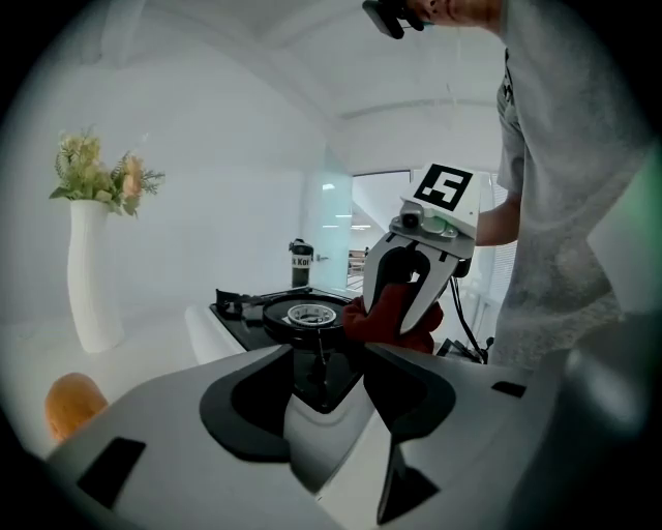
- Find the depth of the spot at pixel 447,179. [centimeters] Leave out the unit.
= 13
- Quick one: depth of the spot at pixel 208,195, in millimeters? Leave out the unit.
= 738
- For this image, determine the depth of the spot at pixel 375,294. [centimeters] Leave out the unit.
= 16
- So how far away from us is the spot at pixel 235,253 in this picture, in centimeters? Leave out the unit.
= 95
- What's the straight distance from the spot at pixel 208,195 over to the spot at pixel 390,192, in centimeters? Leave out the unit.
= 221
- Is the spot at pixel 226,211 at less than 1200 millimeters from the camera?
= Yep.
